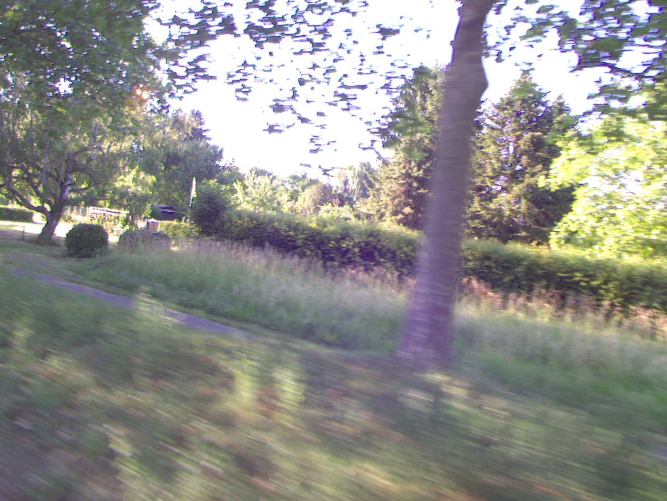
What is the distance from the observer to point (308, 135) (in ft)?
29.5

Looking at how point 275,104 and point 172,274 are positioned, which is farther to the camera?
point 172,274

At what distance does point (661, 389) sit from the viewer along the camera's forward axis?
10533 millimetres

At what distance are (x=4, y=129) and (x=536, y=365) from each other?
84.6ft

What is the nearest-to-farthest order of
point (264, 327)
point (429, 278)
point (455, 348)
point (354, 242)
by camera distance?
point (429, 278)
point (455, 348)
point (264, 327)
point (354, 242)

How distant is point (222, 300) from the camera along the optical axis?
1609cm

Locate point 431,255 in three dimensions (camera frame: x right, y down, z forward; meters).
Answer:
(1.02, 0.05, 5.52)

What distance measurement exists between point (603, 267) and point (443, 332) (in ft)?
44.3

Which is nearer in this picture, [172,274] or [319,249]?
[172,274]

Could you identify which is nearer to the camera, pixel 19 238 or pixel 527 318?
pixel 527 318

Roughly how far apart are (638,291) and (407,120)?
10827 millimetres

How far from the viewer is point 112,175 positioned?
27508mm

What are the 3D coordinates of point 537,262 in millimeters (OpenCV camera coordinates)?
(6890, 393, 17848)

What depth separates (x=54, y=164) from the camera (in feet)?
89.9

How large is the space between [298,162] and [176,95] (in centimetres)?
250

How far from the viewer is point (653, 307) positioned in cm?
1573

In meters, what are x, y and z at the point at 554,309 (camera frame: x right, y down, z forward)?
(7.32, 1.87, 17.53)

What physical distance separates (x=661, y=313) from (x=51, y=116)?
1703cm

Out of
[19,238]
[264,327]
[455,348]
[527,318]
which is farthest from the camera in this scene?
[19,238]

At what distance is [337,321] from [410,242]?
7.63 metres

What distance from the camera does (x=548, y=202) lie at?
35571mm

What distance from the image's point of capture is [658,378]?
11261mm

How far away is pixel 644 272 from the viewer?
1592 cm
